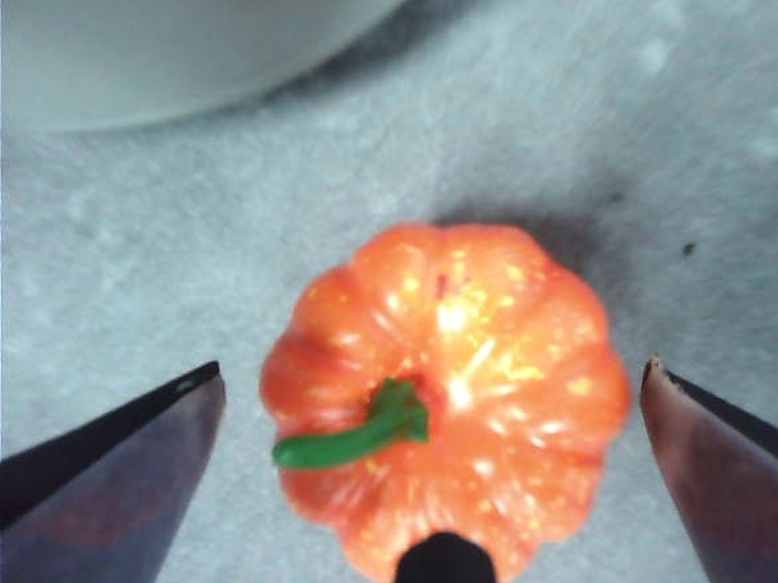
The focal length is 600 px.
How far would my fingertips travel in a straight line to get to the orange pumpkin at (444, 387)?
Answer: The orange pumpkin at (444, 387) is 1.2 cm away.
